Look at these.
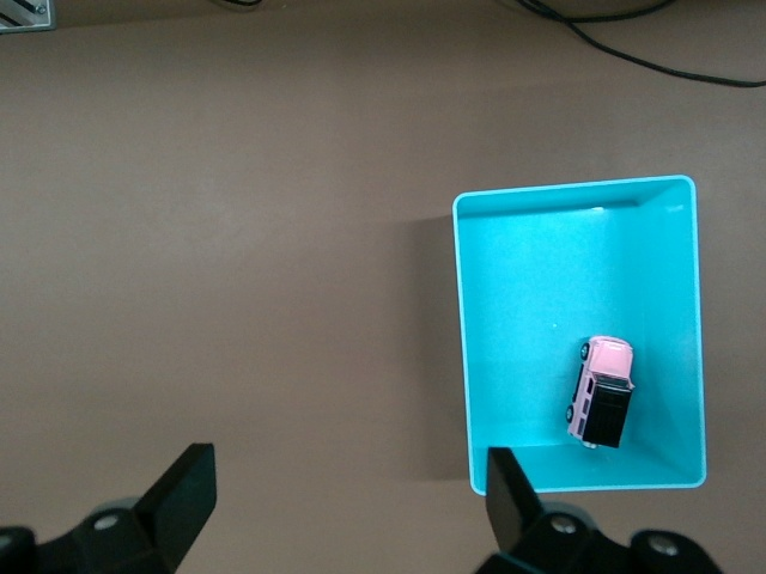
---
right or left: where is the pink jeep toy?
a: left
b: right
b
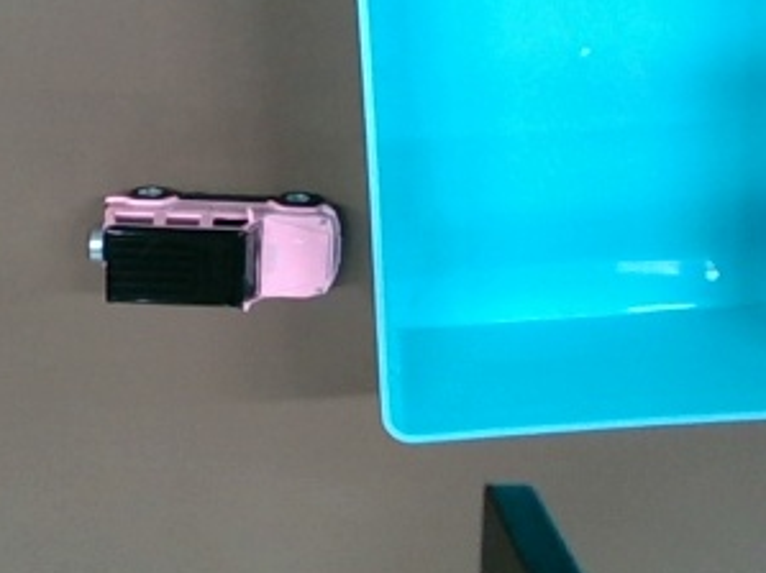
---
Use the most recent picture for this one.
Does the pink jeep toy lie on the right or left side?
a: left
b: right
a
